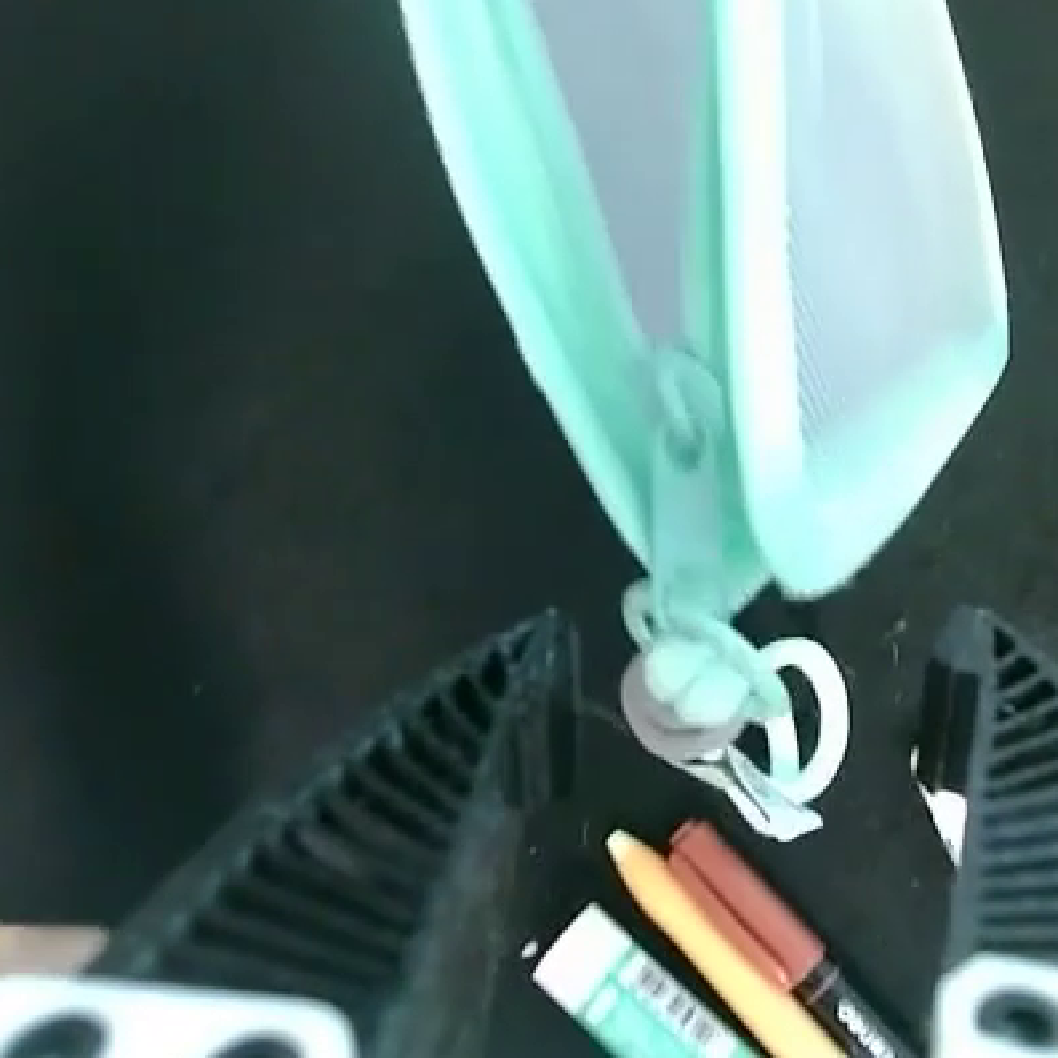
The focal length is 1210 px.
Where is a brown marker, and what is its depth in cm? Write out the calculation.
Pixel: (723, 886)
Edge pixels: (776, 985), (822, 941)
Span in pixels = sqrt((822 - 776)^2 + (985 - 941)^2) = 64 px
Real span: about 1.3 cm
Distance from the camera = focal length * real span / span in pixels = 1210 * 1.3 / 64 = 24.6 cm
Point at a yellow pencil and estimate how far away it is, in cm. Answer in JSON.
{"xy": [771, 1014], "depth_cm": 25.0}
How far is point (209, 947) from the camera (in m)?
0.085
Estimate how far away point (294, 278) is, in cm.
33.5
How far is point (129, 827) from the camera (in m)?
0.291
